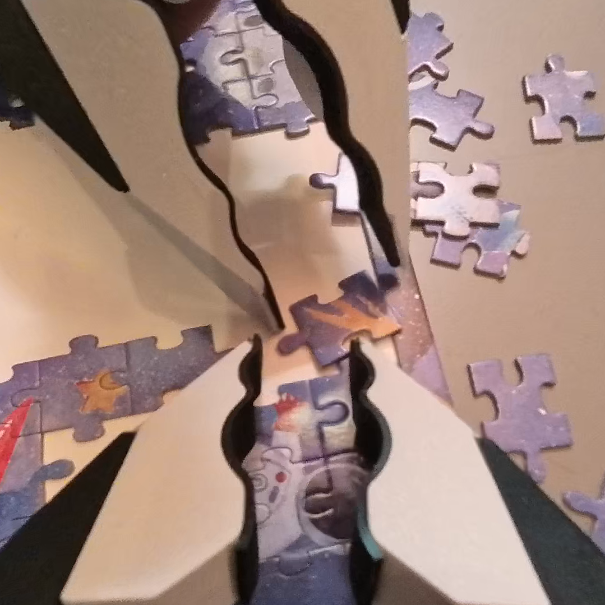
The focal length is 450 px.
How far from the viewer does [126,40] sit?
113 millimetres

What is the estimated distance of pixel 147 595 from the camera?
0.187 feet

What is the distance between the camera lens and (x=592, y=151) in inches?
7.40

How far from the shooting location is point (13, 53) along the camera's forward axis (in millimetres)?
108

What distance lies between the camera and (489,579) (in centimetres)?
5.9

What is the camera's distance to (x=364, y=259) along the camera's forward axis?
0.571 feet

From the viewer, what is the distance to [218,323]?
16.7cm

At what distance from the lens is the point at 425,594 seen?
5.8 cm

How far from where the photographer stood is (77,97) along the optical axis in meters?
0.114

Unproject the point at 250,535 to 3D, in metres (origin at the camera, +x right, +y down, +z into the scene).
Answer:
(-0.008, 0.038, 0.067)

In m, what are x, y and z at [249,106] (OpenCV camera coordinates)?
(-0.022, -0.078, 0.209)
